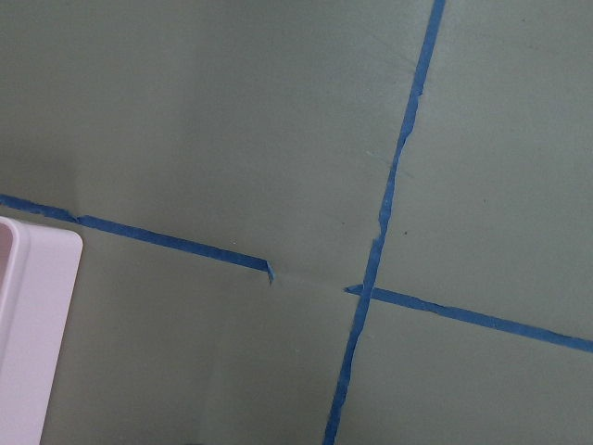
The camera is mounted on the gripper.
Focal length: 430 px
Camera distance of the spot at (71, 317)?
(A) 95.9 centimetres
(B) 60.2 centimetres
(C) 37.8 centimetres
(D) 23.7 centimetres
(C) 37.8 centimetres
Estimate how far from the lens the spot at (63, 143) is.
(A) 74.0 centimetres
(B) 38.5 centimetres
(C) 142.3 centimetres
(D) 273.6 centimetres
(B) 38.5 centimetres
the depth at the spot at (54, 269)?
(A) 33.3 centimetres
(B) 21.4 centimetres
(A) 33.3 centimetres
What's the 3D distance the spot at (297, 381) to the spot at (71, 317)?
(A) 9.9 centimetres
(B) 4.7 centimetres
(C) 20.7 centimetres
(C) 20.7 centimetres
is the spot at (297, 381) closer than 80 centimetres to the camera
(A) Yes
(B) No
(A) Yes
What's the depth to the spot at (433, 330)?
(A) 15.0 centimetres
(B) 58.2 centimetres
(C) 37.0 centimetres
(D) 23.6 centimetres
(C) 37.0 centimetres
